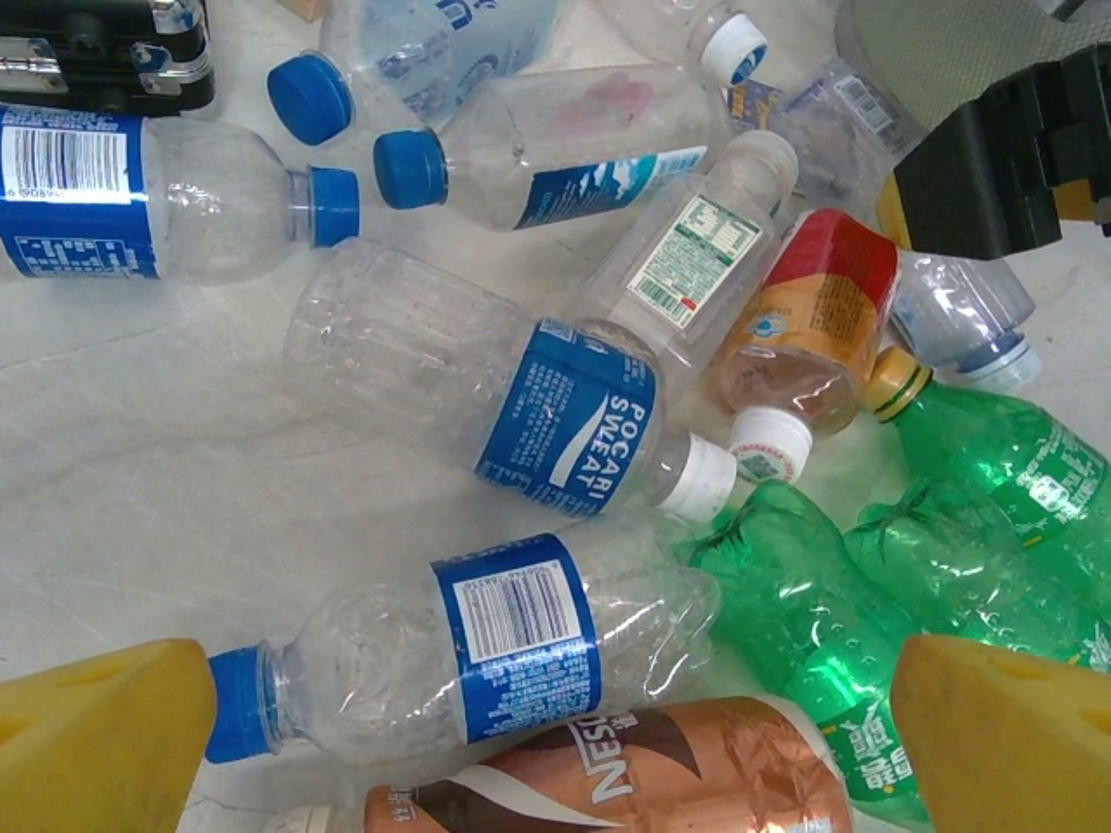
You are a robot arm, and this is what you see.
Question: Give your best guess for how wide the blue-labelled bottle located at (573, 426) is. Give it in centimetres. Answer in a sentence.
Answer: The blue-labelled bottle located at (573, 426) is approximately 5.9cm in width.

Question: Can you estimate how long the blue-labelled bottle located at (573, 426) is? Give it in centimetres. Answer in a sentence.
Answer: The object referred to as the blue-labelled bottle located at (573, 426) is roughly 16.0cm long.

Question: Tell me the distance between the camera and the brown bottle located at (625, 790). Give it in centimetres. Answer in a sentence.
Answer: From the lens, the brown bottle located at (625, 790) is about 18.6cm away.

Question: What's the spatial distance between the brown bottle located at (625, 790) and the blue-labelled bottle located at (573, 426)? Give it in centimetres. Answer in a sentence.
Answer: The segment joining the brown bottle located at (625, 790) and the blue-labelled bottle located at (573, 426) has a length of 10.6cm.

